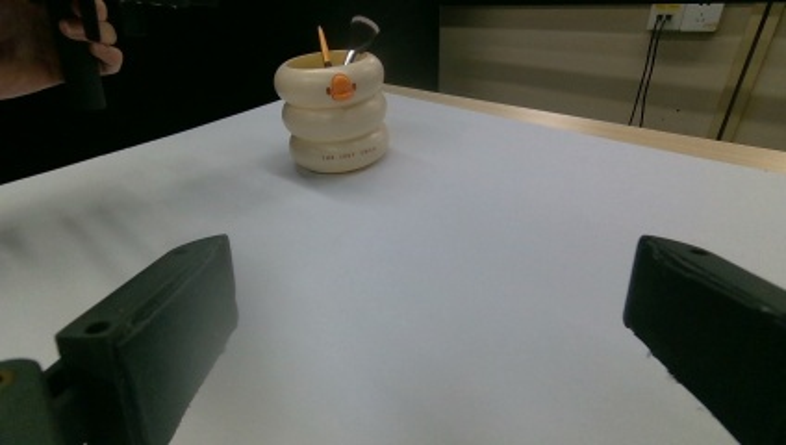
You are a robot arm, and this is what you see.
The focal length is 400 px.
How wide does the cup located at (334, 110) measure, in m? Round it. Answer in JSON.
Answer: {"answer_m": 0.10}
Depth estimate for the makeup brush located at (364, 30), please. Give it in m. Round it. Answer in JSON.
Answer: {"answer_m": 0.37}
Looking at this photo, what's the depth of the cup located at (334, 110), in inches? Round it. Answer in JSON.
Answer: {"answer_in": 14}
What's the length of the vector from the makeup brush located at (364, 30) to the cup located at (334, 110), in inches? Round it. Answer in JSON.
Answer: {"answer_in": 3}
